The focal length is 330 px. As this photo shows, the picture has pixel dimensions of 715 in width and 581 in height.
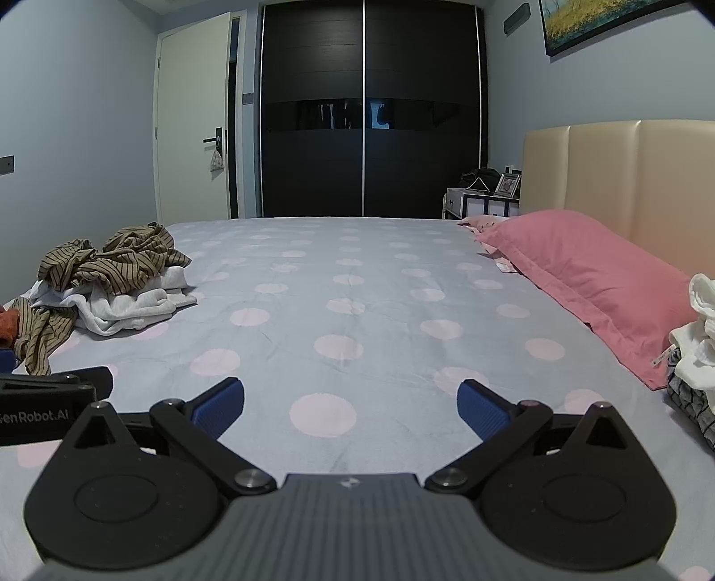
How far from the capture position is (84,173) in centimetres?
153.2

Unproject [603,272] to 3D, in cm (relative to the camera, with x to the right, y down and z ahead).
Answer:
(53.7, -6.4, 57.4)

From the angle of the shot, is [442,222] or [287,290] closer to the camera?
[287,290]

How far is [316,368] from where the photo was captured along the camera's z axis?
427mm

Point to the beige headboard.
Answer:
(626,179)

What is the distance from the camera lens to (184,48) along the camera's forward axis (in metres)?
1.903

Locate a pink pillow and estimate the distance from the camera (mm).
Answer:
[581, 268], 627 mm

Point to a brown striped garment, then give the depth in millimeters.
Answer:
(116, 259), 516 millimeters

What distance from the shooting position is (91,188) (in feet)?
5.349

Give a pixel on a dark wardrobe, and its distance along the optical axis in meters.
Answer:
[367,112], 2.213 meters

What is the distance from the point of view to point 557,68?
3.729 feet

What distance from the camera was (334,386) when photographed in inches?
15.49

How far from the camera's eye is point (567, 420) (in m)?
0.076

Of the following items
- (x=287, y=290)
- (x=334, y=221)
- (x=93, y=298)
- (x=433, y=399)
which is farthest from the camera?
(x=334, y=221)

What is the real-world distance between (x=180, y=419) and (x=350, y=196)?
2.514 m

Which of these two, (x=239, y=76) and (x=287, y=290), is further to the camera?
(x=239, y=76)

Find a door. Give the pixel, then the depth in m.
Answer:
(192,125), 2.157 m

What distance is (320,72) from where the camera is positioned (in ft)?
6.887

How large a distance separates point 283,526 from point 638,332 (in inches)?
25.44

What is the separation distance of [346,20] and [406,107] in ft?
2.959

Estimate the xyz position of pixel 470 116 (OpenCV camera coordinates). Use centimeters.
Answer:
(89.2, -142.0, 217.3)

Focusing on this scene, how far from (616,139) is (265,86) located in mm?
2378
